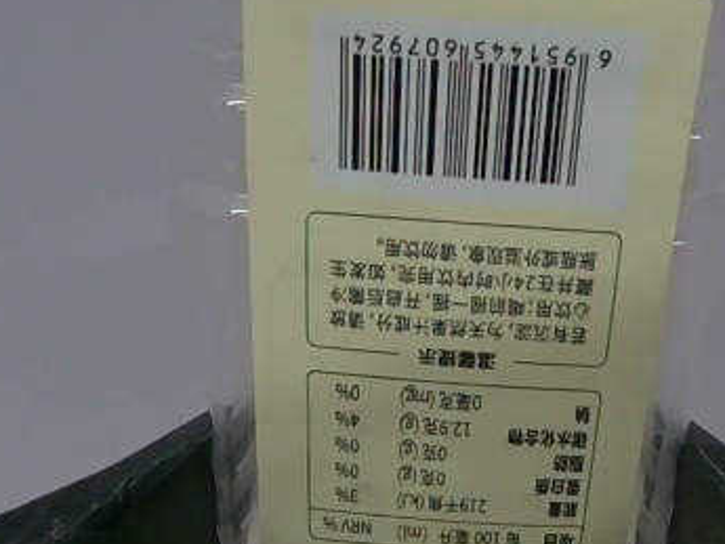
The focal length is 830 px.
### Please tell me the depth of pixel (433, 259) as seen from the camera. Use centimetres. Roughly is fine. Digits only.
10

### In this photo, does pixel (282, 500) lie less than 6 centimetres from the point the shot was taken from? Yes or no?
no

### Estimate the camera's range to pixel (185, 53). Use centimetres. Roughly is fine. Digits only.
32

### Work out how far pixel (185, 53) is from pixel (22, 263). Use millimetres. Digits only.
116

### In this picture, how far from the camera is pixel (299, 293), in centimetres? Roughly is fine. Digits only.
11

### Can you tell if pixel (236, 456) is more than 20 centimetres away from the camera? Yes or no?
no

